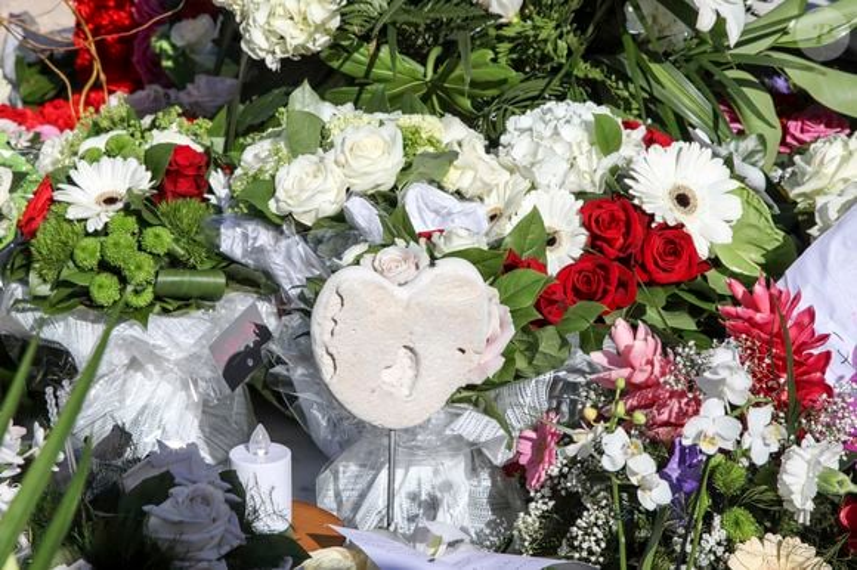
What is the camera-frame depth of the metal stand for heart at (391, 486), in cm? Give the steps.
Edges: (392, 429), (389, 530)
Real size across the line of sight ≈ 9.6 cm
Size in the image = √((392 - 389)² + (530 - 429)²) = 101 px
Focal length ≈ 3180 px
Depth = focal length × real size / size in the image = 3180 × 9.6 / 101 = 302.3 cm
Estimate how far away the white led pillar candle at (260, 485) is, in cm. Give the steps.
Edges: (254, 428), (287, 530)
Real size across the line of sight ≈ 10.0 cm
Size in the image = √((287 - 254)² + (530 - 428)²) = 107 px
Depth = focal length × real size / size in the image = 3180 × 10.0 / 107 = 297.2 cm
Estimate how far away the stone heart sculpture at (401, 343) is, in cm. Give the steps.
Edges: (310, 330), (492, 330)
Real size across the line of sight ≈ 16.8 cm
Size in the image = 492 - 310 = 182 px
Depth = focal length × real size / size in the image = 3180 × 16.8 / 182 = 293.5 cm
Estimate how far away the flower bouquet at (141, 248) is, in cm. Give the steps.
Edges: (132, 111), (135, 452)
Real size across the line of sight ≈ 34.6 cm
Size in the image = √((135 - 132)² + (452 - 111)²) = 341 px
Depth = focal length × real size / size in the image = 3180 × 34.6 / 341 = 322.7 cm
